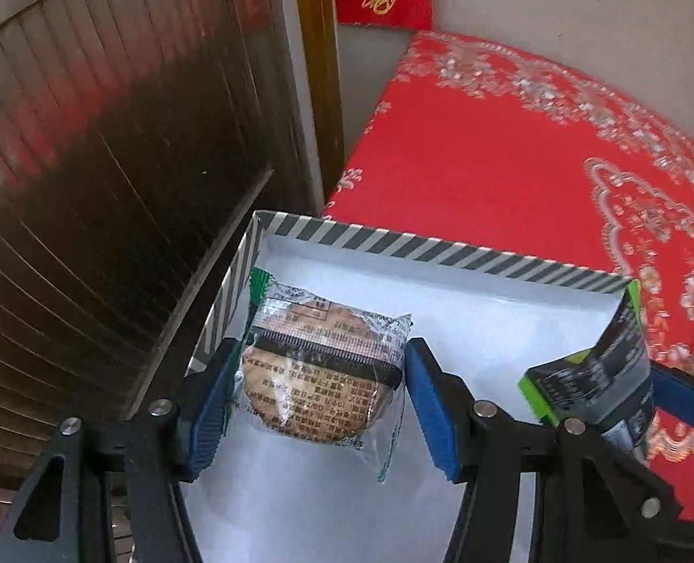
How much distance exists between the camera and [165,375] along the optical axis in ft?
1.258

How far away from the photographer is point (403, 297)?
0.171 meters

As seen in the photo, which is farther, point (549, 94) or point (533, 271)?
point (549, 94)

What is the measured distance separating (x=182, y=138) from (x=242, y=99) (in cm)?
12.9

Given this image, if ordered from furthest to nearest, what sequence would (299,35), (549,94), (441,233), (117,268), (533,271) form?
(299,35) → (549,94) → (117,268) → (441,233) → (533,271)

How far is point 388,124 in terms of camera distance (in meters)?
0.257

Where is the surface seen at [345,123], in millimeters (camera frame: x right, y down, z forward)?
(0, -348, 659)

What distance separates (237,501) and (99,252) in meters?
0.256

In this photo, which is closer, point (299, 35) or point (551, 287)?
point (551, 287)

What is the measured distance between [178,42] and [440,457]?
15.50 inches

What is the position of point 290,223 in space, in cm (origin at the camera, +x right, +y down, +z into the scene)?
(-2.8, -2.9, 16.0)

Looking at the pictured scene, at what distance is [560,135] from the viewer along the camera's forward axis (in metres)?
0.259

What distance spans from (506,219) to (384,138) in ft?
0.386

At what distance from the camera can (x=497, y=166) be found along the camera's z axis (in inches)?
9.08

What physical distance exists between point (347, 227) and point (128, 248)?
10.19 inches

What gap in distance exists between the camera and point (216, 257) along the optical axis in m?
0.452

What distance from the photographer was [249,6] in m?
0.309

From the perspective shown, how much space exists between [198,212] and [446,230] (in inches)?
12.50

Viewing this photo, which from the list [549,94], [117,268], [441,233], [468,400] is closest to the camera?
[468,400]

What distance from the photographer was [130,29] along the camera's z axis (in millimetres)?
176

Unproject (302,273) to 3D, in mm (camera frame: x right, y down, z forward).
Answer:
(-24, -4, 175)

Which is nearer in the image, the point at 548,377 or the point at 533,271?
the point at 548,377

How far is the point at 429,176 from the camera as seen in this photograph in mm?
224
